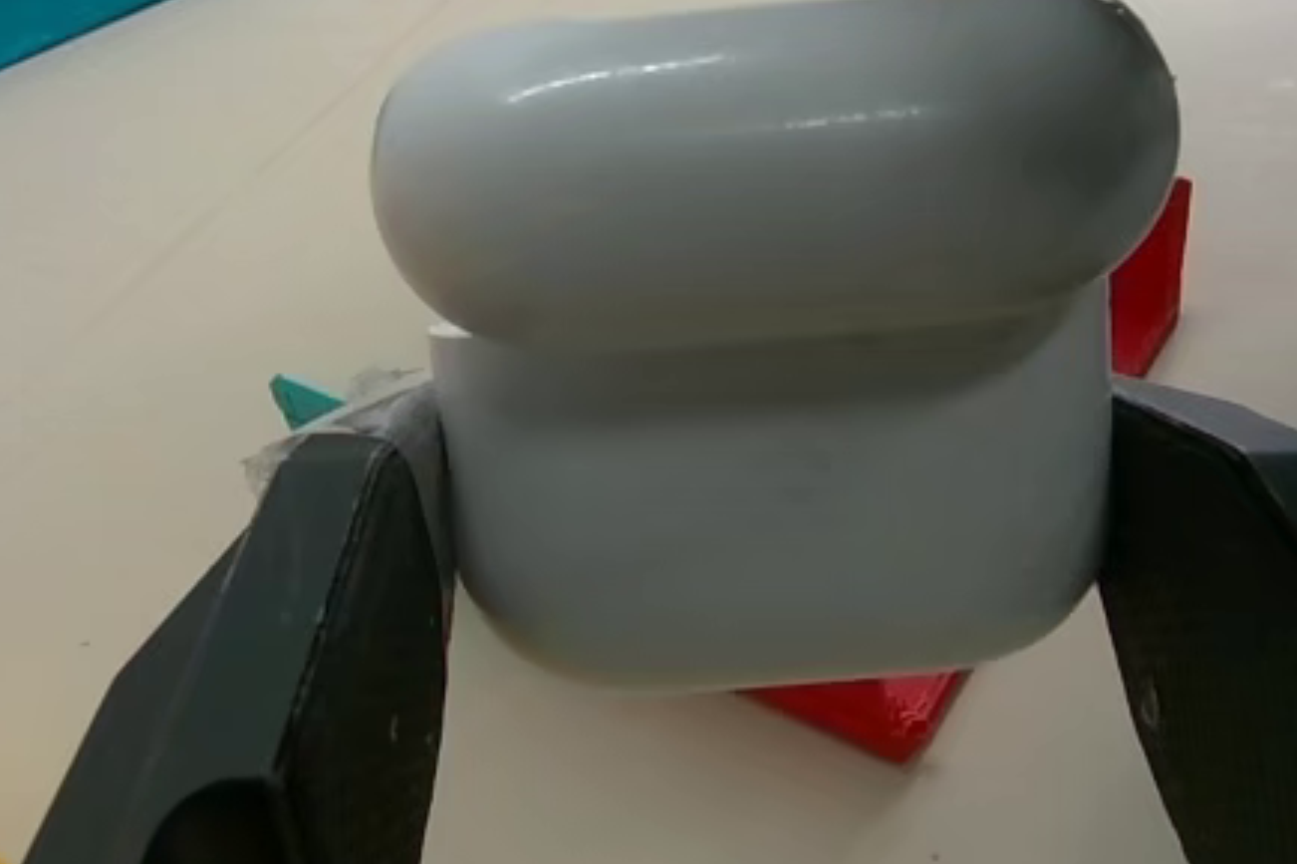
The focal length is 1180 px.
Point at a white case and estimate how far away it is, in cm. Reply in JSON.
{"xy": [775, 327], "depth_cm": 7.7}
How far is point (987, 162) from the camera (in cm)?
7.1
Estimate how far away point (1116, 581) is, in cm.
8.9
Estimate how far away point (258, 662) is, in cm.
6.2
